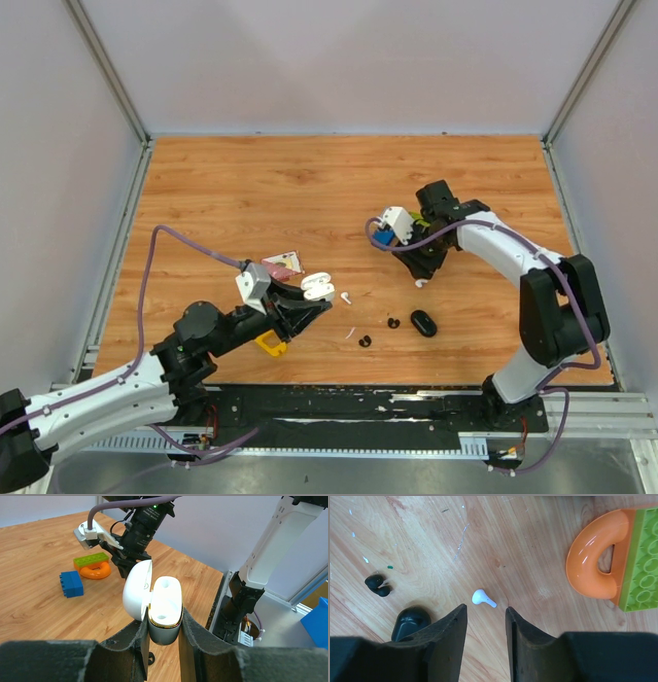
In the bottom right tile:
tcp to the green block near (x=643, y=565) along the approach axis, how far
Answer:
roughly 28 mm
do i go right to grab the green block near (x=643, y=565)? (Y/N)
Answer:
Y
